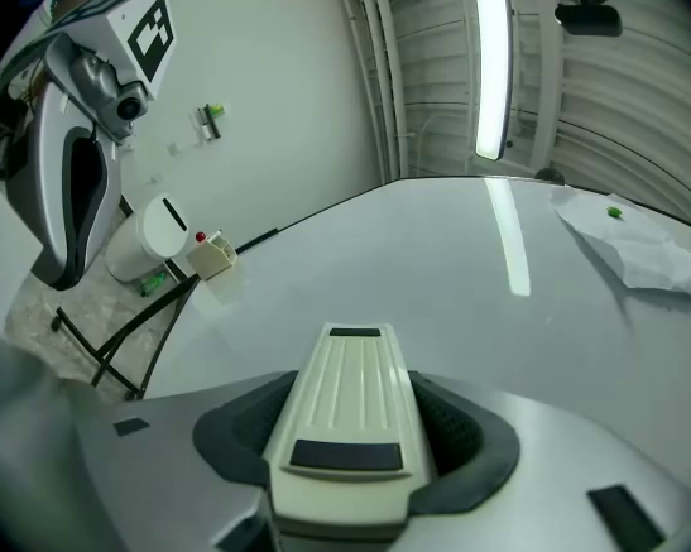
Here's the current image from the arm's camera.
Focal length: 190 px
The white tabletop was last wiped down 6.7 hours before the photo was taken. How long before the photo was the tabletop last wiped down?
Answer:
6.7 hours
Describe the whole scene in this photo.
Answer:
A gripper holds a cream-coloured, ridged object with black patches above a glossy white table. A white sheet with a small green item lies to the right, and another robot gripper with a black-and-white marker is at the upper left. Behind them are a pale wall, a white bin-like container and a bright strip light.
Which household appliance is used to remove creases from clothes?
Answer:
An iron
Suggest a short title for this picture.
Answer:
Robot Grippers at a White Table
Is point (399, 398) out past 160 millimetres from the camera? (yes/no)
Answer:
no
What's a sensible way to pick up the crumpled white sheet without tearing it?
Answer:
Pinch an edge gently and lift slowly
